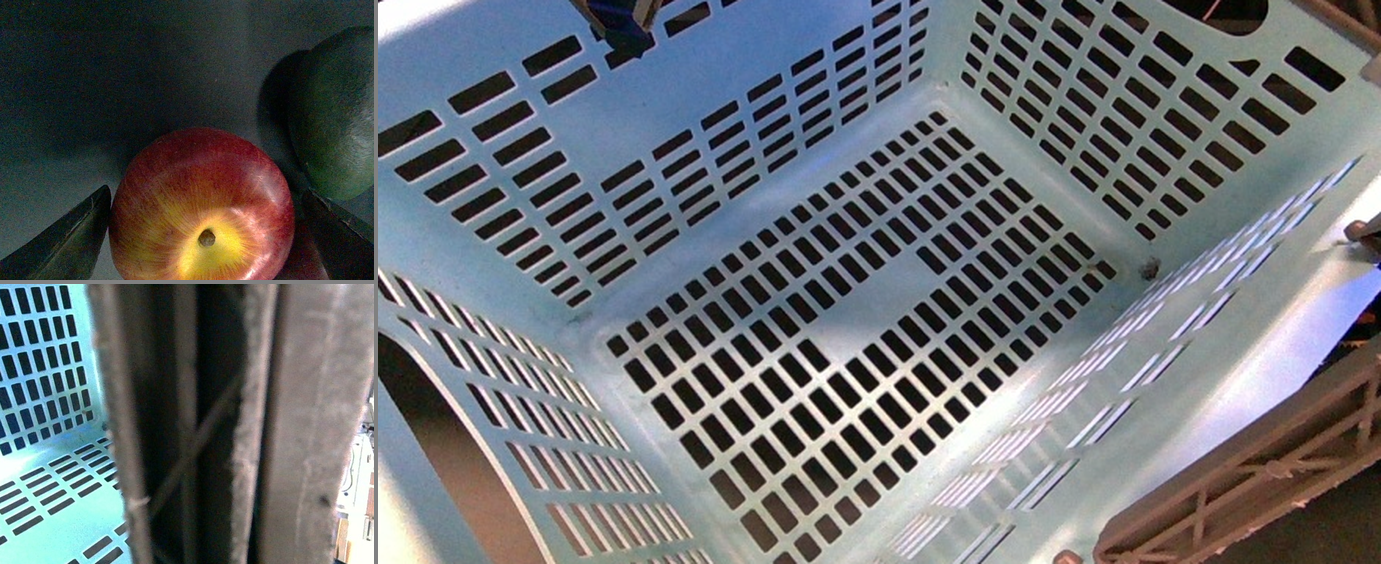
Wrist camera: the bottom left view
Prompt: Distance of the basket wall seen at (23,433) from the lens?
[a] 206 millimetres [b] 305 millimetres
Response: [b]

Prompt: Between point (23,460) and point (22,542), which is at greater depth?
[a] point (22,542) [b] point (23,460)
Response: [b]

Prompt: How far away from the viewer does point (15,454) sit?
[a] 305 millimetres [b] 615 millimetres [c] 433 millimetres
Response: [a]

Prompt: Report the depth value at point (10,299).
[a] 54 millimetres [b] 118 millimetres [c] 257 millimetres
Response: [c]

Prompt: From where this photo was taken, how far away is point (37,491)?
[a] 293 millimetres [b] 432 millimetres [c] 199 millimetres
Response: [a]

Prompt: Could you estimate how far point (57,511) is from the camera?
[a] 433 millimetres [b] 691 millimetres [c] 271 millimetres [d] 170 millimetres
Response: [c]

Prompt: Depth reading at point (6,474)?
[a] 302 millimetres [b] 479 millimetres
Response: [a]

